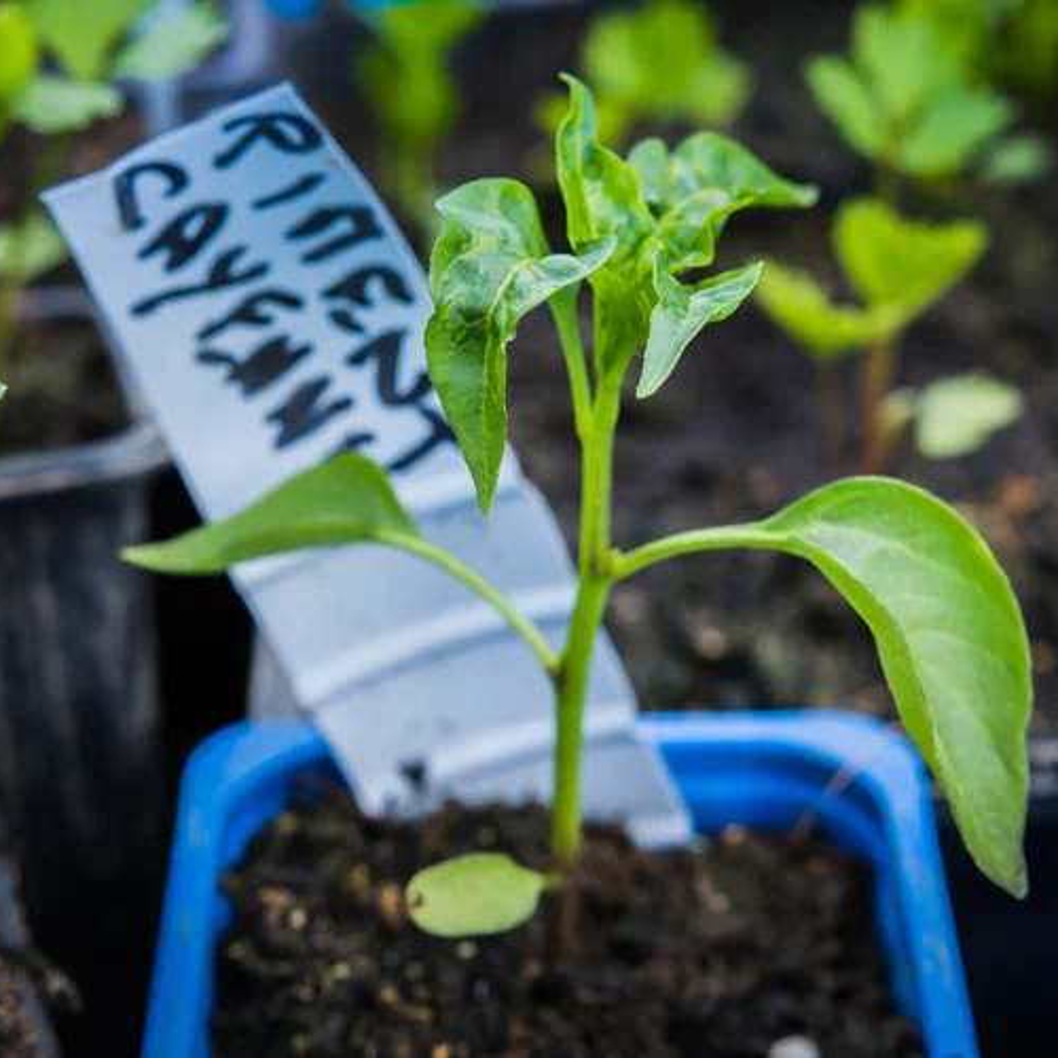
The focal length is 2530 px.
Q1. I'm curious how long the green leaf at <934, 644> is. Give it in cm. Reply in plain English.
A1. Somewhere around 4.1 cm.

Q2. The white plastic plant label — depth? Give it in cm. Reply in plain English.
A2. Depth: 26.7 cm.

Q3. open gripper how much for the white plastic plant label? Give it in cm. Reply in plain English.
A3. Around 2.7 cm, I'd say.

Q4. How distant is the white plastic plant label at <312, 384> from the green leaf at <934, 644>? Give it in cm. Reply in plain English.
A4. 7.5 cm or so.

